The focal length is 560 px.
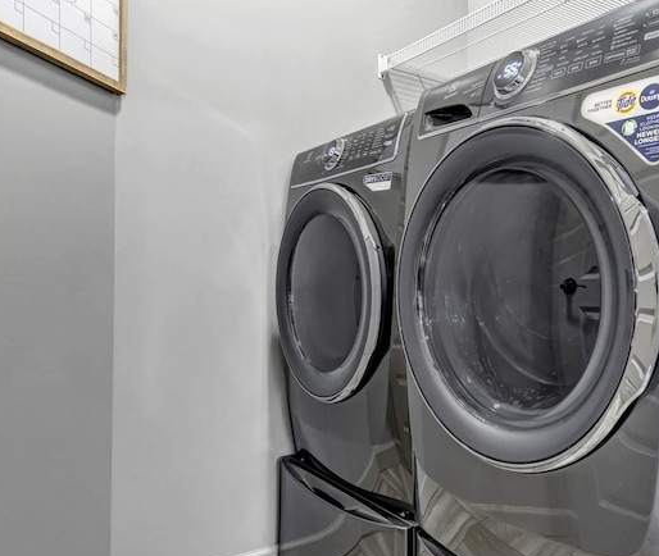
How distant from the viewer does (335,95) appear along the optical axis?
1921 millimetres

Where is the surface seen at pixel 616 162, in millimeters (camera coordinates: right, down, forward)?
(412, -166, 817)

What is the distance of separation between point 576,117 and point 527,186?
0.14m

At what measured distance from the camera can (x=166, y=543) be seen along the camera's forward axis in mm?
1522

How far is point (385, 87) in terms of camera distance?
6.77 ft

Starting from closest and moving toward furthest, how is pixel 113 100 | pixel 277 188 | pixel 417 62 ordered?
pixel 113 100
pixel 277 188
pixel 417 62

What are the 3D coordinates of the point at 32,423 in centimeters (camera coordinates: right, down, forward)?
(-64, 32, 119)

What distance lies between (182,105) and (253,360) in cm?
77

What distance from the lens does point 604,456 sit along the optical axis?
0.81m

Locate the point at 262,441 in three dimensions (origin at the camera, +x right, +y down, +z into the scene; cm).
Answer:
(-21, 51, 171)

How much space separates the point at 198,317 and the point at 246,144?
0.55m

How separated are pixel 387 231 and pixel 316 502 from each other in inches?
30.2

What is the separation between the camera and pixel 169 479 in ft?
5.04

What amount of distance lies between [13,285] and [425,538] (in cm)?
101

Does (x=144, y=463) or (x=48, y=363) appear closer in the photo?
(x=48, y=363)

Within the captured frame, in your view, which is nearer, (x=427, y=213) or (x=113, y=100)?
(x=427, y=213)

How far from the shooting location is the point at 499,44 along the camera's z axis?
2.10 metres

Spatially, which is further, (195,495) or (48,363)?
(195,495)

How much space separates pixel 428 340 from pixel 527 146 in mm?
403

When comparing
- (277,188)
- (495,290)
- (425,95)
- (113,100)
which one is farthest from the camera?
(277,188)

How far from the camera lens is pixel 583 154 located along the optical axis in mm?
828

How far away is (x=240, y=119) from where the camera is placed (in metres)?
1.70

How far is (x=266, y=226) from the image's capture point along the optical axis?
1.74 meters
